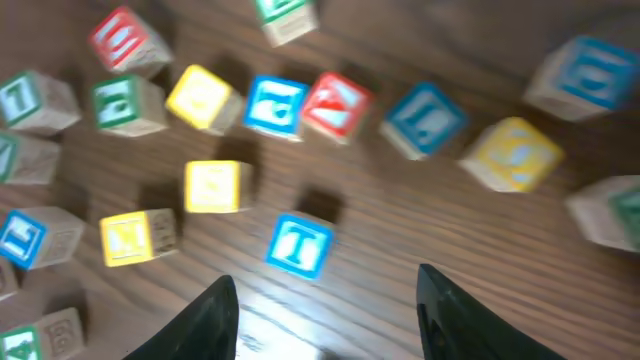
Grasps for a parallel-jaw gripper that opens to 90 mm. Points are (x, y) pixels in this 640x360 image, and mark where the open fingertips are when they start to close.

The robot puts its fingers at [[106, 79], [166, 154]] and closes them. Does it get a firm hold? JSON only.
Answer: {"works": true}

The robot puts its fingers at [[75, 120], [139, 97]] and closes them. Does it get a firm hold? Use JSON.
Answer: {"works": false, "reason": "finger_hits_object"}

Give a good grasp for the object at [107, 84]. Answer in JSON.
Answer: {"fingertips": [[101, 151], [182, 71]]}

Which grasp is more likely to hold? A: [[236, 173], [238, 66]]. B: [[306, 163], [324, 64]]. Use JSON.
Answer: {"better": "B", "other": "slips"}

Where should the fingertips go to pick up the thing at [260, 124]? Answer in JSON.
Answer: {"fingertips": [[309, 158], [316, 70]]}

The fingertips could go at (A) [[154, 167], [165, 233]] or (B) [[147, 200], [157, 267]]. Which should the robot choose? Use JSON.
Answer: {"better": "B", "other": "finger_hits_object"}

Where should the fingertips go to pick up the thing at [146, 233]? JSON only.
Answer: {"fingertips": [[139, 182], [161, 287]]}

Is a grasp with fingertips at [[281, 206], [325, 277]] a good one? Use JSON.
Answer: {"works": true}

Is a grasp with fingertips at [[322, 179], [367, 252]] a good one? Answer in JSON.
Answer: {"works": false, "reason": "slips"}

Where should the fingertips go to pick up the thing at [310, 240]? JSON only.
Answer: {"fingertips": [[266, 225], [347, 255]]}

